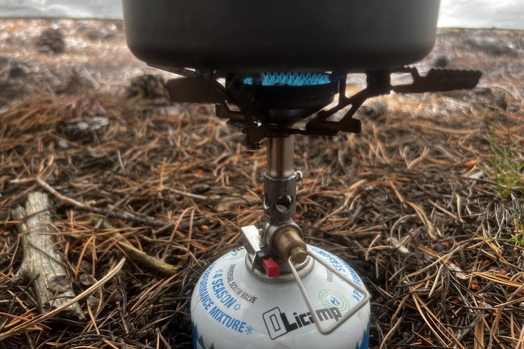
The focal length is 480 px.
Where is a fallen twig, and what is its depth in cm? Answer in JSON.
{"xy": [140, 256], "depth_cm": 37.0}
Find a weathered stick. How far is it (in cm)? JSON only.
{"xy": [43, 257], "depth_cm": 35.7}
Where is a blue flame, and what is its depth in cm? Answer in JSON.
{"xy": [291, 78], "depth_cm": 24.1}
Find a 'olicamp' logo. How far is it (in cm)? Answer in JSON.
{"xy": [294, 320], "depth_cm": 27.1}
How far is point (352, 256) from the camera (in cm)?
37.9
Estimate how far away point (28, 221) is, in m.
0.402
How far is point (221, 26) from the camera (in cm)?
19.7
